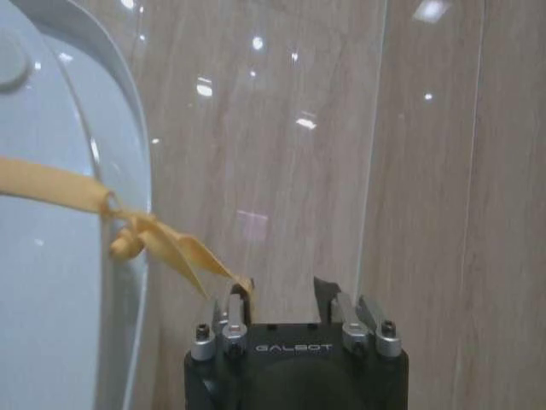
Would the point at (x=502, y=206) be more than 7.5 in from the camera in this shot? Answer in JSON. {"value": true}
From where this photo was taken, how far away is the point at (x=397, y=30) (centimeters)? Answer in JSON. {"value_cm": 59.5}
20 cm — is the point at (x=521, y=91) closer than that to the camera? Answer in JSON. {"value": false}
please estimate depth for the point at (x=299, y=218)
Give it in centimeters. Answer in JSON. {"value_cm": 52.1}
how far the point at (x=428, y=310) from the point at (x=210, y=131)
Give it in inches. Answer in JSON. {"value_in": 17.0}
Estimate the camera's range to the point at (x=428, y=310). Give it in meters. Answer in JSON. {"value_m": 0.417}
